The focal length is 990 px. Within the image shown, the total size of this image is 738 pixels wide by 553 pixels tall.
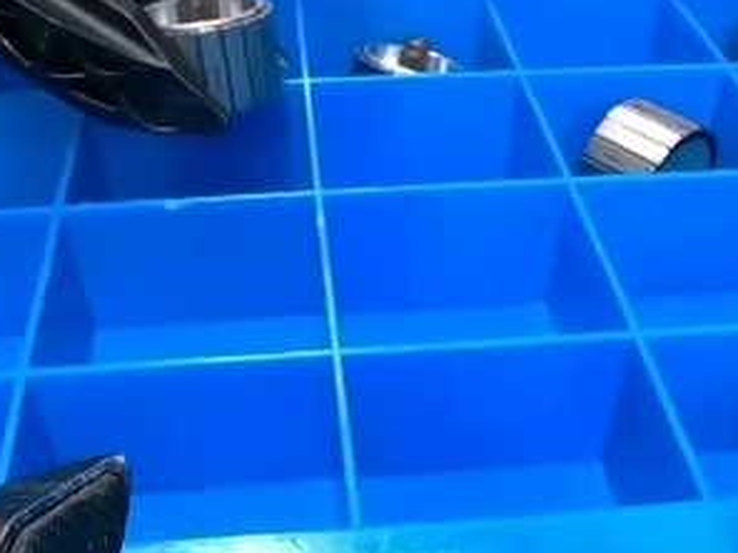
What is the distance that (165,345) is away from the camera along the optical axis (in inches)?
8.31

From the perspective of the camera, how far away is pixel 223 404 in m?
0.173

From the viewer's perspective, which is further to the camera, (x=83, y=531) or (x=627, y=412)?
(x=627, y=412)

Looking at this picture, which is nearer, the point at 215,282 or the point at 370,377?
the point at 370,377

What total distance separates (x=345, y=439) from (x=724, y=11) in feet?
0.660

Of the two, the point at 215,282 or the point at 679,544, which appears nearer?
the point at 679,544

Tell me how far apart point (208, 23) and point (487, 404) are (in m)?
0.102

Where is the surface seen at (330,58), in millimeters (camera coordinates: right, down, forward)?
(-11, -62, 289)

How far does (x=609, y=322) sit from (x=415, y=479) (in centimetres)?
4.9

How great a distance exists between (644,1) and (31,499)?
0.836ft

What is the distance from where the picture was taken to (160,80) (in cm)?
20.9

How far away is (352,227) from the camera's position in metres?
0.212

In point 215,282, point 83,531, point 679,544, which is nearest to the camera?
point 83,531

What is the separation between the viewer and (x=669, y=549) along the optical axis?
0.118 m

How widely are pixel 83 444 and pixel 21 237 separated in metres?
0.053

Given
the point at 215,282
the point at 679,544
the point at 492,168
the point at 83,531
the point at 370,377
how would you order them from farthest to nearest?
1. the point at 492,168
2. the point at 215,282
3. the point at 370,377
4. the point at 679,544
5. the point at 83,531

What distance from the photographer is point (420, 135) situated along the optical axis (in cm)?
25.3

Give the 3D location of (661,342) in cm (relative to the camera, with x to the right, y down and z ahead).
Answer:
(5.2, 1.2, 17.7)

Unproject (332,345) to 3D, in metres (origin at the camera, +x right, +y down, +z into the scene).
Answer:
(-0.007, 0.012, 0.175)

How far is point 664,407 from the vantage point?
0.165 metres

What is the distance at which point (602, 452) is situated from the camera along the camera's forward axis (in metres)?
0.189

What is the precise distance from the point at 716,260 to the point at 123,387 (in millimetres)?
137

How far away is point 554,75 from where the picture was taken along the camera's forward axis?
0.250 m
